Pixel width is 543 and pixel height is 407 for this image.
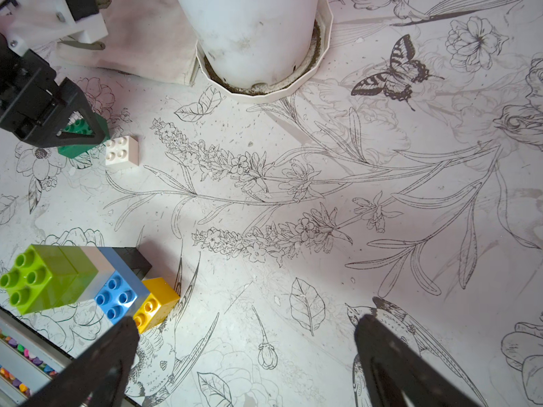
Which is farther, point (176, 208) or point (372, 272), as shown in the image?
point (176, 208)

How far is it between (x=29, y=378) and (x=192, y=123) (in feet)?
1.109

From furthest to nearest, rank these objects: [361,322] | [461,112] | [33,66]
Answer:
[461,112] > [33,66] > [361,322]

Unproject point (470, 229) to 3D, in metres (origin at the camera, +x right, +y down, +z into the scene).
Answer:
(0.184, 0.022, 0.238)

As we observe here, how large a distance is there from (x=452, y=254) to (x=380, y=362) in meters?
0.197

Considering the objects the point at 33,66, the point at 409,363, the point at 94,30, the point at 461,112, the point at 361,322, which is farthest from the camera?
the point at 461,112

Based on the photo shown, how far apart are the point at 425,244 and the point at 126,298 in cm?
28.0

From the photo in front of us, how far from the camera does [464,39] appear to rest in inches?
10.78

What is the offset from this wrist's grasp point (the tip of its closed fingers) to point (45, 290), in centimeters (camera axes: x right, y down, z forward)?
(-14.2, 0.6, 4.4)

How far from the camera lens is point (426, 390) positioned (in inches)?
2.63

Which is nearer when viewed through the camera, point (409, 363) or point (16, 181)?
point (409, 363)

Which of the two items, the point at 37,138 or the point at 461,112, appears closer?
the point at 37,138

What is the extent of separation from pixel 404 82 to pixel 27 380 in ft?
1.744

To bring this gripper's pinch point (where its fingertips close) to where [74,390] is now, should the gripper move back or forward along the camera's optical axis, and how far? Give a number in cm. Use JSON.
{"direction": "back", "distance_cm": 3.7}

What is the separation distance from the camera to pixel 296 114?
0.894 feet

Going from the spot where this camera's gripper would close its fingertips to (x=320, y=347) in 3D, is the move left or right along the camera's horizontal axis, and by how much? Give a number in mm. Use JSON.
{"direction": "right", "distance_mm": 55}

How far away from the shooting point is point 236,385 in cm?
22.5

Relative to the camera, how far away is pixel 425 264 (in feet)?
0.770

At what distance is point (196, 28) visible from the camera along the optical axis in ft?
0.699

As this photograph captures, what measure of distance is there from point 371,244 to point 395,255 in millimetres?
23

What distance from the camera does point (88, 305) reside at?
249 mm

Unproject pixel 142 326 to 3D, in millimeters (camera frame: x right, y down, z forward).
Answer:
(-121, 107, 203)

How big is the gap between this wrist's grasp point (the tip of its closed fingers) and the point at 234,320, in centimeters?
15.7

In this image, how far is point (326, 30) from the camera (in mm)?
274

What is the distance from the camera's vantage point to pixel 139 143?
28.2cm

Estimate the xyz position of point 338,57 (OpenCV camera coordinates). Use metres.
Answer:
(0.078, -0.164, 0.282)

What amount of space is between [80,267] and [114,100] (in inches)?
9.40
